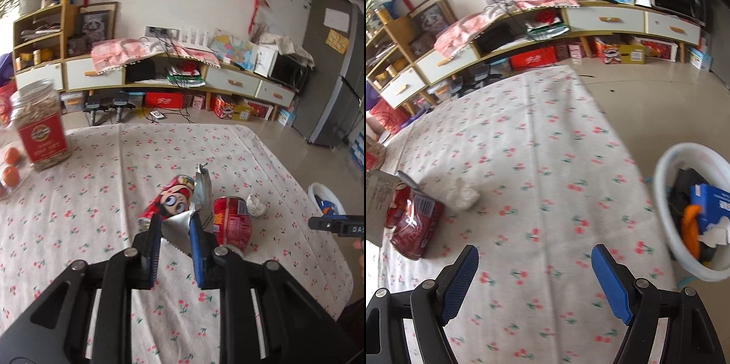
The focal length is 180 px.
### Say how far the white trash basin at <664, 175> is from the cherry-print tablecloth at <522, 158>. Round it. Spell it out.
seventeen centimetres

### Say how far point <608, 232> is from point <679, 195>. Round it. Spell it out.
thirteen centimetres

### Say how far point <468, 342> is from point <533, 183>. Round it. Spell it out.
twenty centimetres

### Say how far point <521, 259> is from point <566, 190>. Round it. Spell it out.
eight centimetres

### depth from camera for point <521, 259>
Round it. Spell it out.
sixteen centimetres

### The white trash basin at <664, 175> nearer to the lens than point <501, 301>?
no

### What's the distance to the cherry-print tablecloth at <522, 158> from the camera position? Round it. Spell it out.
twenty-two centimetres

